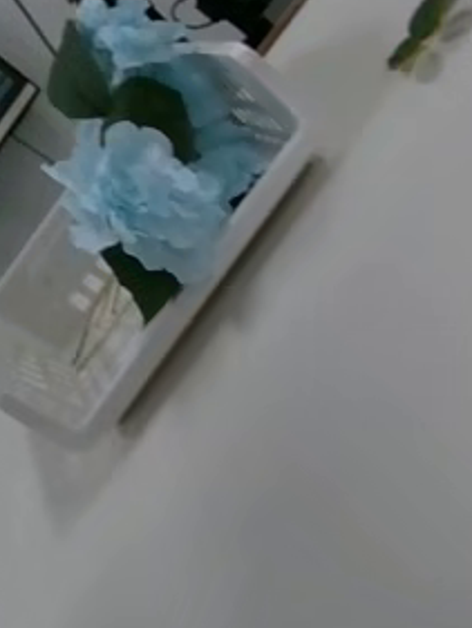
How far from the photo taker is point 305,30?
3.193ft

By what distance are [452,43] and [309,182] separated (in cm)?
16.1

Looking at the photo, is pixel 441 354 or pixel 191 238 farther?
pixel 191 238

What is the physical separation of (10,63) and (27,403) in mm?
1766

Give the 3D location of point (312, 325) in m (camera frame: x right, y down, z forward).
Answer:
(0.054, 0.007, 0.621)

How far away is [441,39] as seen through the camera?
2.309ft

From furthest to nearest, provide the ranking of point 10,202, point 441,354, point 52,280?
point 10,202 > point 52,280 > point 441,354

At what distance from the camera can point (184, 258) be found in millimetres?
709

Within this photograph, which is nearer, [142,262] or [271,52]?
[142,262]

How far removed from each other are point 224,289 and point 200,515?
0.23 meters

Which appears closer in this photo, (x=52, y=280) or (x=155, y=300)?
(x=155, y=300)

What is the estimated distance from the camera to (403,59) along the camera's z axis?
2.392 feet

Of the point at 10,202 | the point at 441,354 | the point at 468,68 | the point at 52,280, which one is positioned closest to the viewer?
the point at 441,354

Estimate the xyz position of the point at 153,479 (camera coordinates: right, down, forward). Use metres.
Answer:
(-0.063, 0.126, 0.678)

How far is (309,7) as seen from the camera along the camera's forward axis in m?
1.01

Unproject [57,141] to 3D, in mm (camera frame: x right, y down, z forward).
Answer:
(-489, -473, 2400)

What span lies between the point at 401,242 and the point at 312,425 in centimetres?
13.8

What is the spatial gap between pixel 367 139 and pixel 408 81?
5.8 cm

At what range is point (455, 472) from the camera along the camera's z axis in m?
0.44

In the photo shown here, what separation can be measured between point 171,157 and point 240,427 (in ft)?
0.76

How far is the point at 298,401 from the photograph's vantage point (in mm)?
580

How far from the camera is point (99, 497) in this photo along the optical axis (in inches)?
28.87

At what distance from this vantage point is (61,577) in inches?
27.93
